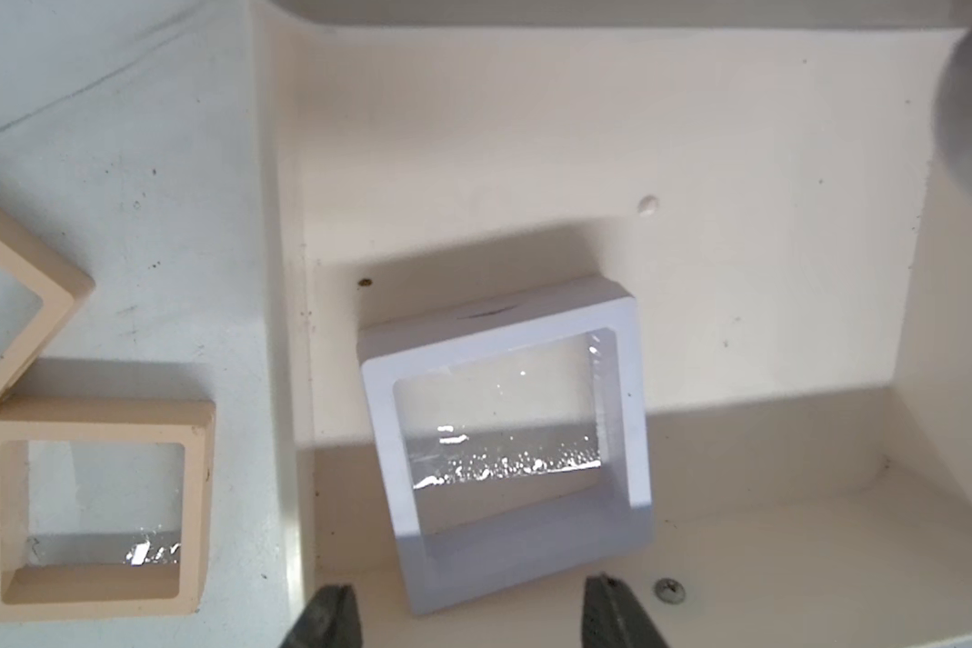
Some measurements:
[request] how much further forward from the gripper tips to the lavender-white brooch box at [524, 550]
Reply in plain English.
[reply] To be level with the lavender-white brooch box at [524, 550], the gripper must still advance 7.4 cm.
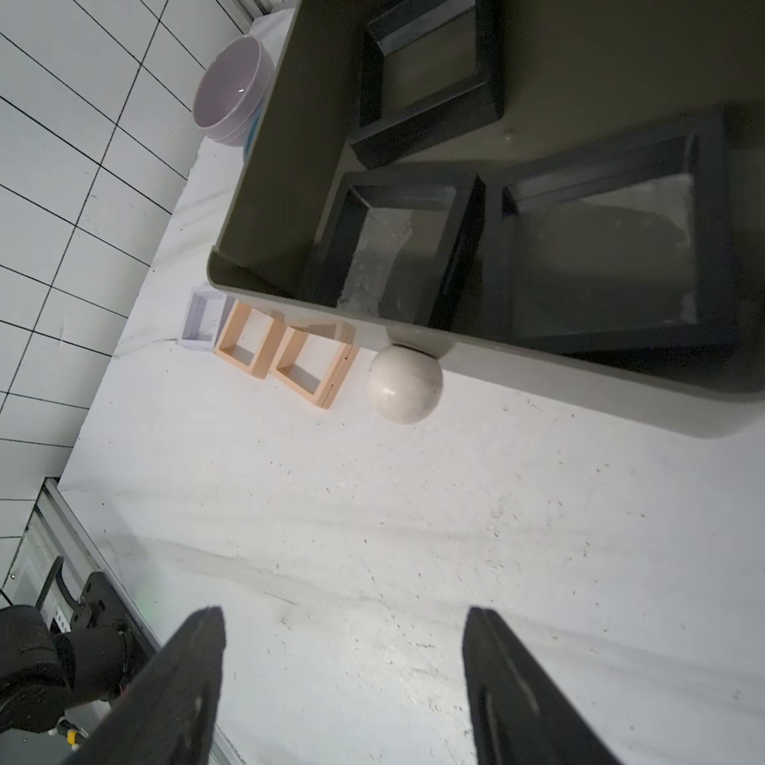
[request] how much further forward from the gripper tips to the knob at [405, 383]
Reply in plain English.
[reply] To be level with the knob at [405, 383], the gripper must still advance 7.2 cm.
